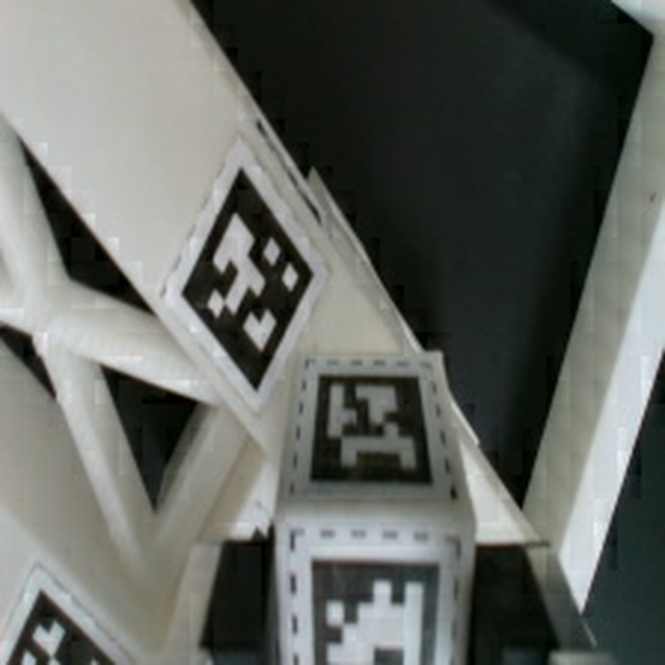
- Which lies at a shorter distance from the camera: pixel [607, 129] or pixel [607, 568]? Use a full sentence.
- When pixel [607, 129] and pixel [607, 568] are compared by distance to the camera, the closer is pixel [607, 129].
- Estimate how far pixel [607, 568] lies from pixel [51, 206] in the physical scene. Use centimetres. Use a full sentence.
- The real-world distance between pixel [51, 206] and pixel [607, 568] is approximately 29.1 cm.
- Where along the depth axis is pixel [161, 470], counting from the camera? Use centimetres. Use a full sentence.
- The distance from the camera to pixel [161, 470] is 21.2 cm.
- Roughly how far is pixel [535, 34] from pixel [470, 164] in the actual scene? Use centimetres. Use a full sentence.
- Measured in 3D, the distance from pixel [535, 34] to pixel [470, 164] is 4.1 cm.
